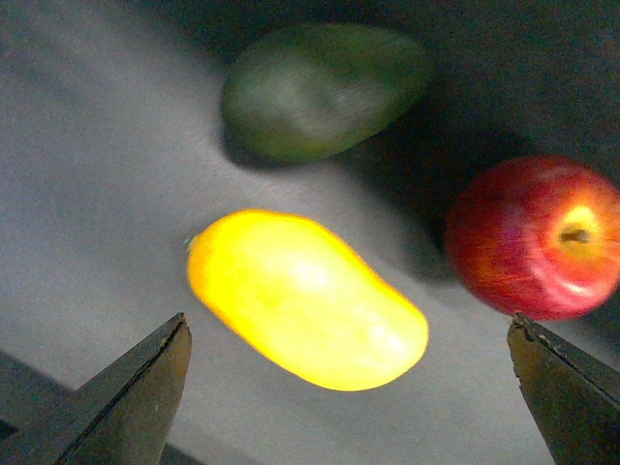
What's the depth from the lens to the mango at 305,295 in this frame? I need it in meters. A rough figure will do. 0.16
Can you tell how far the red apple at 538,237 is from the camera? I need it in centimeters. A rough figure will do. 16
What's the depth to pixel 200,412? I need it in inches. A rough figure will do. 8
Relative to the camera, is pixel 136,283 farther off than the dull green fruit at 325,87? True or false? true
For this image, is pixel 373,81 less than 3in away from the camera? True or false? false
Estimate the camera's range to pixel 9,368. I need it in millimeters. 193
